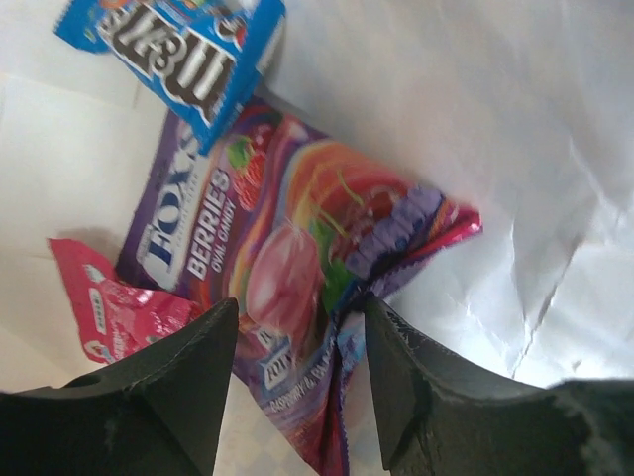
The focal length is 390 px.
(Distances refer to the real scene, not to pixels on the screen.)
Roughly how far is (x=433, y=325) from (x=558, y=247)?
0.059m

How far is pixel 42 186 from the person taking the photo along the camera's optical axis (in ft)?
0.833

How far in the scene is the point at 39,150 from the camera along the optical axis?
250 mm

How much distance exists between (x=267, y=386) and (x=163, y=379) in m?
0.107

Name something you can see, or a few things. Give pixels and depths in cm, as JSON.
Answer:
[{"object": "blue packet", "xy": [187, 50], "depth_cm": 15.1}, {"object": "pink packet", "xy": [104, 307], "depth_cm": 21.7}, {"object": "purple packet", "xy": [297, 247], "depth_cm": 15.9}]

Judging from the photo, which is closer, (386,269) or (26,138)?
(386,269)

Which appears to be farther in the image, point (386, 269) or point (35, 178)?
point (35, 178)

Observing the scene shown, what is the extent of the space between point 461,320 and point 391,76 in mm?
107

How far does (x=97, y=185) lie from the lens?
0.234 metres

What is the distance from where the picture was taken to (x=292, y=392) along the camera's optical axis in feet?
0.560

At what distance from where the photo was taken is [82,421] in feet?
0.165

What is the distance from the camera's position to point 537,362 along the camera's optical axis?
155 millimetres

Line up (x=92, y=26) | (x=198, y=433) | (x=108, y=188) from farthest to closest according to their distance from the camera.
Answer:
(x=108, y=188)
(x=92, y=26)
(x=198, y=433)

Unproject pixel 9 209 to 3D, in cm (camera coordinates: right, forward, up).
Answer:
(-22.3, 27.1, 2.3)

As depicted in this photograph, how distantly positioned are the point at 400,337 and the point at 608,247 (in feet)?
0.317

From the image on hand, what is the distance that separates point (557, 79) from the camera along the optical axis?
5.47 inches

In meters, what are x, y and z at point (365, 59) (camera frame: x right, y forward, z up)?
(0.018, 0.163, 0.077)

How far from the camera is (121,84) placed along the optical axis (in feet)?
0.703
